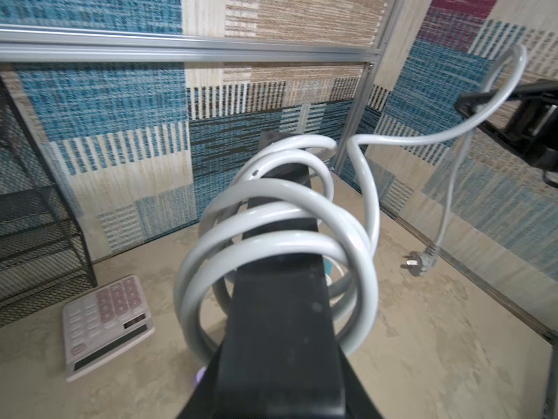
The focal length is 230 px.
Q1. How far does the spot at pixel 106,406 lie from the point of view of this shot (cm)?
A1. 34.1cm

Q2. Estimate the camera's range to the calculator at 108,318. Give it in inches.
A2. 15.8in

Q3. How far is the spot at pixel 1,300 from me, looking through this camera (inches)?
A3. 15.1in

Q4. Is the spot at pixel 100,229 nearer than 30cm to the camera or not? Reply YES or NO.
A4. NO

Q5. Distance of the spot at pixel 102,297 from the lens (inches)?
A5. 16.9in

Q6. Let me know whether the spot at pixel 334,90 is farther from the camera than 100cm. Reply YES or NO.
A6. NO

